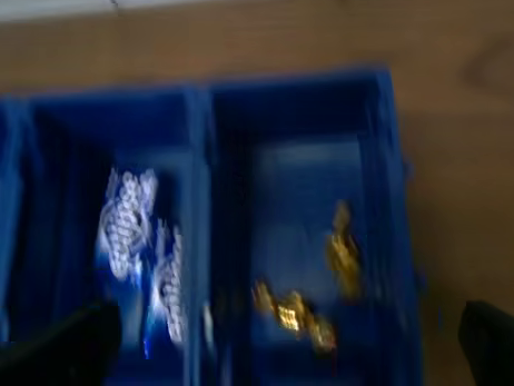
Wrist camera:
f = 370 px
Say the move that gets the fingers lined up with the blue mint pack at (166, 318). (in centimetres)
7.5 cm to the left and 9.1 cm down
Quick one: fingertip distance to the gold candy at (342, 248)? (in centimetres)
approximately 14.5 cm
How much approach distance remains between the fingertips and the blue mint pack at (166, 318)? (in centimetres)
approximately 7.4 cm
